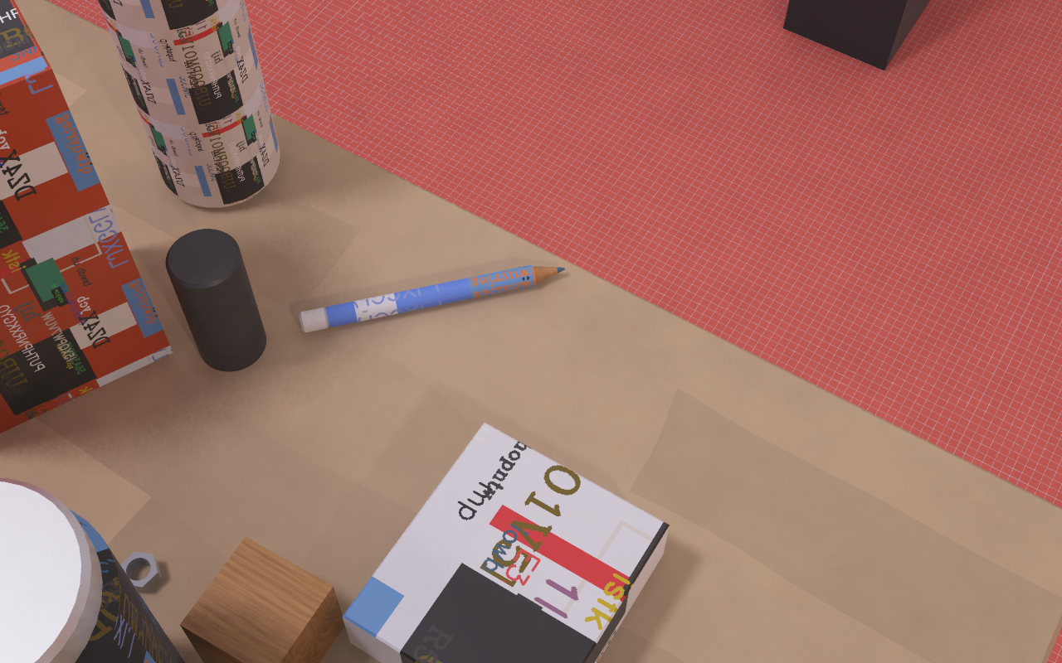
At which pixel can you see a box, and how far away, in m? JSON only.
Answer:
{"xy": [508, 565], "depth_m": 0.457}

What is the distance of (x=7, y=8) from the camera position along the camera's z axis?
0.41 metres

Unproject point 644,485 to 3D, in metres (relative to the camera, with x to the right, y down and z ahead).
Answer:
(0.044, 0.059, 0.505)

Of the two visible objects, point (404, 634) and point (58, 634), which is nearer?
point (58, 634)

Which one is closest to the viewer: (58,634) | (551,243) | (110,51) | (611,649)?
(58,634)

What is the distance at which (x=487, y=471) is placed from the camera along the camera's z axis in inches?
18.77

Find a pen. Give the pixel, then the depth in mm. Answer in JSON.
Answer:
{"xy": [424, 297], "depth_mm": 542}

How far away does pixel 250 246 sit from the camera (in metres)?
0.57

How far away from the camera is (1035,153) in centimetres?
172.1

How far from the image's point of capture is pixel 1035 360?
154.8 centimetres

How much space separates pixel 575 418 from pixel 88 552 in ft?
0.73

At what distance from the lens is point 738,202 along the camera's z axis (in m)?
1.67

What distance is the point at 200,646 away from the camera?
0.45 metres

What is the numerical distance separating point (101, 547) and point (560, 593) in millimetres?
159

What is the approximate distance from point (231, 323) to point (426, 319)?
83 millimetres

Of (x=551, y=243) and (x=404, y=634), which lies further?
(x=551, y=243)

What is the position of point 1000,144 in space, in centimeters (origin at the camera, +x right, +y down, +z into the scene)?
(61.9, -24.7, 172.9)

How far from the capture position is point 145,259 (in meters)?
0.56

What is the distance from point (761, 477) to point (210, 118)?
261 mm
